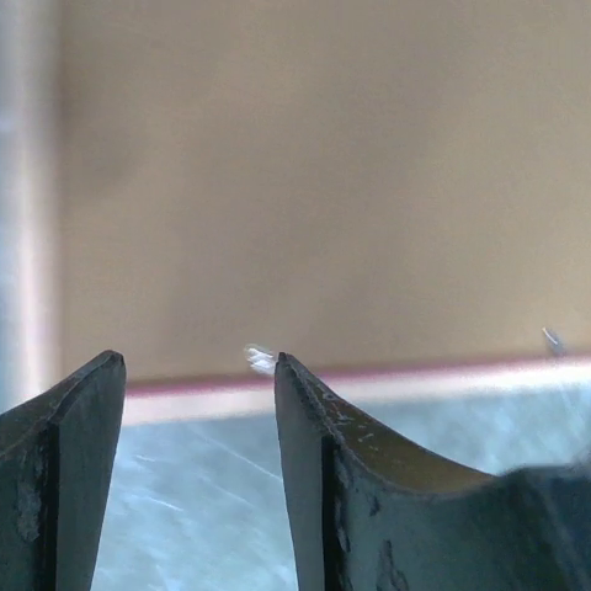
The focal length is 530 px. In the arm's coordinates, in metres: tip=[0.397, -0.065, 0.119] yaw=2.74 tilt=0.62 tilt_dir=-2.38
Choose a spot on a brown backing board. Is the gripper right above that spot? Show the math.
Brown backing board: pixel (384, 184)
Where the gripper would land: (143, 263)
Gap right in the picture ≈ 0.124 m
Gap up in the picture ≈ 0.034 m
Picture right, in the arm's axes = (cos(yaw), sin(yaw)) = (cos(2.74), sin(2.74)) = (-0.920, 0.391)
Picture up, in the arm's axes = (-sin(yaw), cos(yaw)) = (-0.391, -0.920)
Move = gap right * picture right + gap up * picture up = 0.124 * (-0.920, 0.391) + 0.034 * (-0.391, -0.920) = (-0.127, 0.017) m
New position = tip + move = (0.397, -0.065) + (-0.127, 0.017) = (0.270, -0.048) m
Distance to move = sqrt((-0.127)^2 + 0.017^2) = 0.128 m
Lined up (within 0.02 m)? 0.128 >= 0.02, so no
